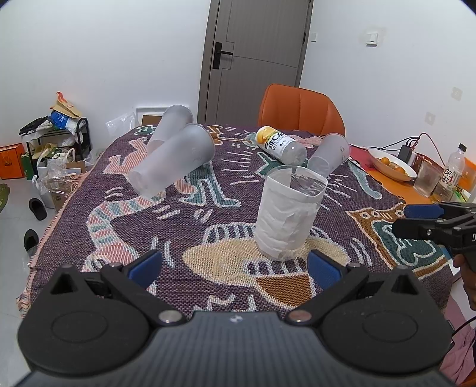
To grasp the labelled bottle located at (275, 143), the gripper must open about 60 mm.
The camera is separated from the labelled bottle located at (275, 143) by 490 mm.
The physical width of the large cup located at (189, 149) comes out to 62 mm.
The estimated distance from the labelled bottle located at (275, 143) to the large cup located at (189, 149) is 215 mm.
